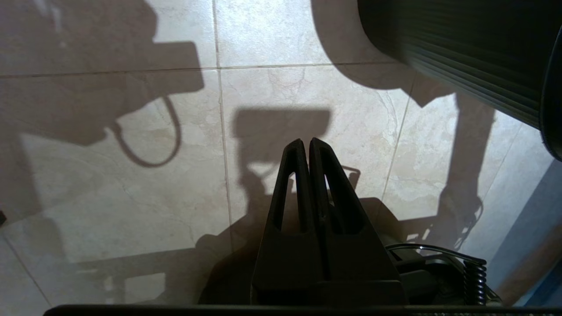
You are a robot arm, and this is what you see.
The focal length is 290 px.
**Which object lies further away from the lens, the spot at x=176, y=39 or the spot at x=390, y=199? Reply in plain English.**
Looking at the spot at x=176, y=39 and the spot at x=390, y=199, the one further back is the spot at x=390, y=199.

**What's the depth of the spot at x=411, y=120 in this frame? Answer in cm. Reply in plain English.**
From the lens, the spot at x=411, y=120 is about 47.6 centimeters away.

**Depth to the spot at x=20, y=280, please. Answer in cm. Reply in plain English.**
The scene depth at the spot at x=20, y=280 is 45.1 centimeters.

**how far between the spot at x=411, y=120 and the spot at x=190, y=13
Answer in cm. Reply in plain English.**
The segment joining the spot at x=411, y=120 and the spot at x=190, y=13 has a length of 36.9 centimeters.

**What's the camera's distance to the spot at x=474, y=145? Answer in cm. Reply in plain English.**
From the lens, the spot at x=474, y=145 is about 55.2 centimeters away.

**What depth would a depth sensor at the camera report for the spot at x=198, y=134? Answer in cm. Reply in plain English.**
The depth of the spot at x=198, y=134 is 39.1 centimeters.

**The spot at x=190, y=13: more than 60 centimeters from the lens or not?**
No

